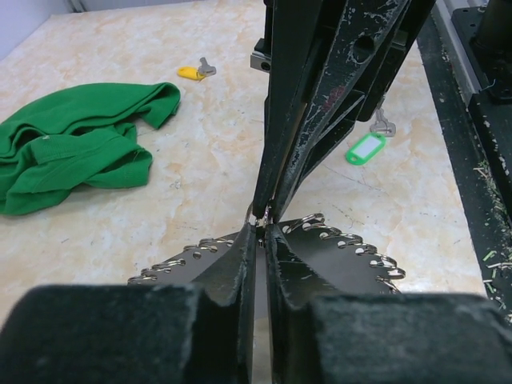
**If a spotlight crossed the photo starting at the right edge, would it light the green-tagged key at <372, 143> after or before lighting the centre?**
before

**If the gripper pushed the green-tagged key at <372, 143> sideways away from itself, which way would the green-tagged key at <372, 143> slide, right or left, from the camera's view?**
right

